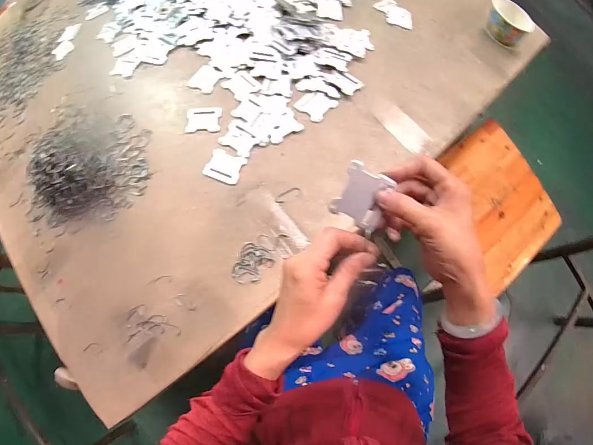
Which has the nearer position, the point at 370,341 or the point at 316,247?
the point at 316,247

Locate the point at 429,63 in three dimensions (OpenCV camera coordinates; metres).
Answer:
(0.245, -0.283, 0.534)

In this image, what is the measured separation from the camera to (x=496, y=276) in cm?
60.3

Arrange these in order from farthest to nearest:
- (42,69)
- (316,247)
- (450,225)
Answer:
(42,69)
(316,247)
(450,225)

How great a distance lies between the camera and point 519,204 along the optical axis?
63.9 centimetres

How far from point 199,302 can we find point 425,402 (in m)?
0.391

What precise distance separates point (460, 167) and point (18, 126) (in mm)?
927

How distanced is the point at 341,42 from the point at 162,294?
49.9 cm

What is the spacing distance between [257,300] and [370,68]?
411 mm

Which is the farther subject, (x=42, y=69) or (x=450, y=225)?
(x=42, y=69)

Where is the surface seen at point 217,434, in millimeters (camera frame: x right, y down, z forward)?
(-71, 209, 287)

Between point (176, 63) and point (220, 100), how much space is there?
0.125m

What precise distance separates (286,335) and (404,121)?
376mm

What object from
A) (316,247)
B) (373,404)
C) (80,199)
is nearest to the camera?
(316,247)

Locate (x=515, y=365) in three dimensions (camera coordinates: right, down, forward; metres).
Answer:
(0.925, 0.529, 1.103)

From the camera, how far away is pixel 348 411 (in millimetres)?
362

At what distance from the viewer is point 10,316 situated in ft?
3.757

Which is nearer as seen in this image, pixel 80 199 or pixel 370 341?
pixel 80 199

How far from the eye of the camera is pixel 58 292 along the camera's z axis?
0.441 meters

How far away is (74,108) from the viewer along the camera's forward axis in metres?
0.521

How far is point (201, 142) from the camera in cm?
49.6

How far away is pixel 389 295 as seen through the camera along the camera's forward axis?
27.01 inches

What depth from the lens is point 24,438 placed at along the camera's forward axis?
91.3 cm
